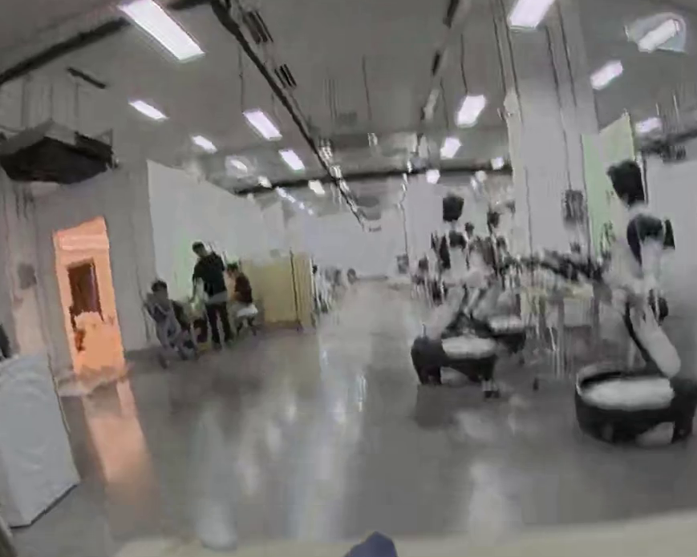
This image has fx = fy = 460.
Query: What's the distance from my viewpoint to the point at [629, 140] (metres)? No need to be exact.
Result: I'd estimate 3.0 m.
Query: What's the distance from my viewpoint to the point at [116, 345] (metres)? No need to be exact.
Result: I'd estimate 6.6 m.
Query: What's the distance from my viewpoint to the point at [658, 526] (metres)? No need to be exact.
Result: I'd estimate 0.7 m.
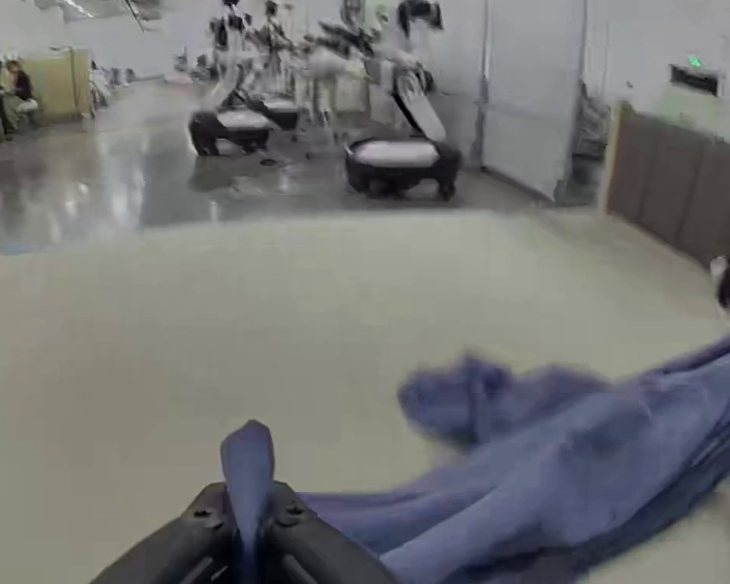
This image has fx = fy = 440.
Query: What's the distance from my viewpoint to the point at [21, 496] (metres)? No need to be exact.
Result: I'd estimate 0.3 m.
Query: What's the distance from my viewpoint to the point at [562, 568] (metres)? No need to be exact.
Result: I'd estimate 0.3 m.
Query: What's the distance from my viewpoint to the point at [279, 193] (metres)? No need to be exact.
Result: I'd estimate 2.8 m.
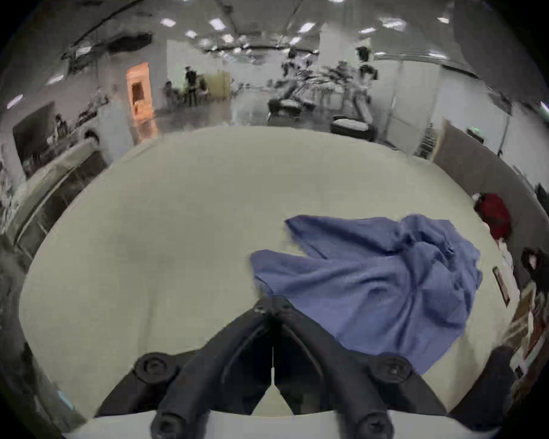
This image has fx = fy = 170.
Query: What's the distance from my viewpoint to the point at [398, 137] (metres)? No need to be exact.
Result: I'd estimate 2.3 m.
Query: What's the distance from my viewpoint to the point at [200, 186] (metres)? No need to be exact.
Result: I'd estimate 0.4 m.
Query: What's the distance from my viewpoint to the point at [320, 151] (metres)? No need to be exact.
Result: I'd estimate 0.5 m.
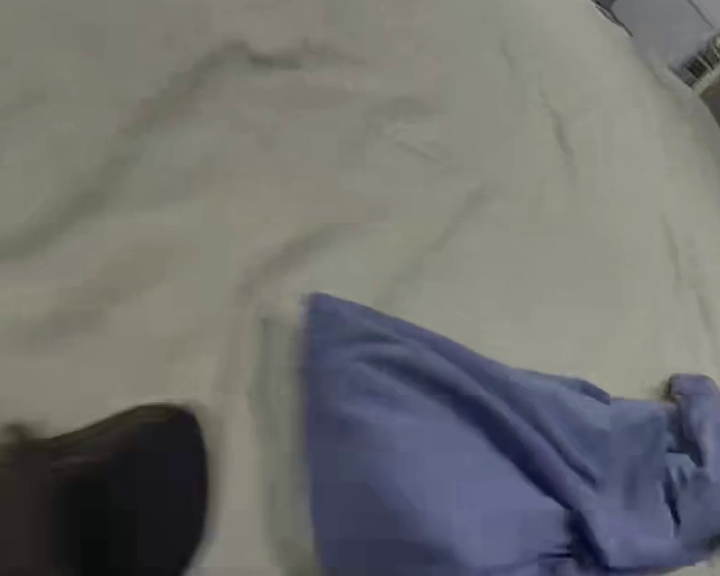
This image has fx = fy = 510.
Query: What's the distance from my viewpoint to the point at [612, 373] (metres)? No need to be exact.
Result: I'd estimate 0.3 m.
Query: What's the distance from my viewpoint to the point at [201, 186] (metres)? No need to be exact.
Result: I'd estimate 0.2 m.
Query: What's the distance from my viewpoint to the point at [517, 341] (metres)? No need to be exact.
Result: I'd estimate 0.3 m.
